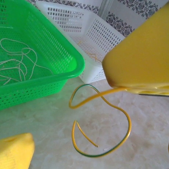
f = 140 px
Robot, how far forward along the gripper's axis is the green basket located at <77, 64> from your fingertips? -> 10.1 inches
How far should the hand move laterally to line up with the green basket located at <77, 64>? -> 2.2 inches left
